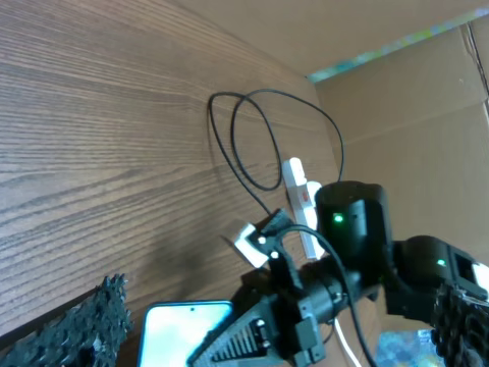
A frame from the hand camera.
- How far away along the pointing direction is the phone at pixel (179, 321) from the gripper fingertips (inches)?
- The phone at pixel (179, 321) is 4.9in ahead.
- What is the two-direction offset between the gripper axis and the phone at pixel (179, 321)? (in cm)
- It's 8.5cm to the left and 14.9cm down in the gripper's frame.
